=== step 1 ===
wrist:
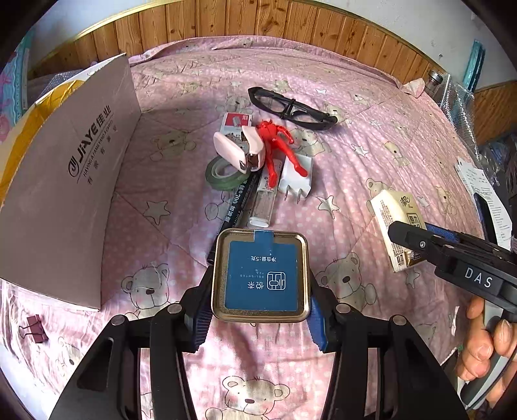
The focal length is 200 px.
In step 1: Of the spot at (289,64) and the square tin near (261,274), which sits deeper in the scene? spot at (289,64)
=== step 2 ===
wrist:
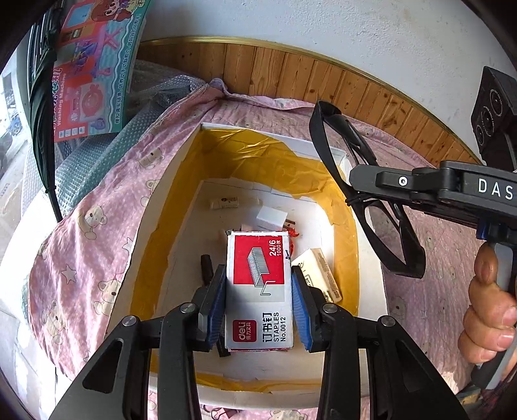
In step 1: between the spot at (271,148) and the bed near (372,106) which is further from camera bed near (372,106)
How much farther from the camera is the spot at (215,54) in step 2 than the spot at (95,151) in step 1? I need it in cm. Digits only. 32.2
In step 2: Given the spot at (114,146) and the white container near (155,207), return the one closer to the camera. white container near (155,207)
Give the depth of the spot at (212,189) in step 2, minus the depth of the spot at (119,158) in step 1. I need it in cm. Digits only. 13.8
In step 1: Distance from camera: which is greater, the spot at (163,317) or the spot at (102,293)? spot at (102,293)
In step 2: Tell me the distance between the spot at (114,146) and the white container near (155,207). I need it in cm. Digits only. 32.4
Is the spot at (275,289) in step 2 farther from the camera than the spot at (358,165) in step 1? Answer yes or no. no
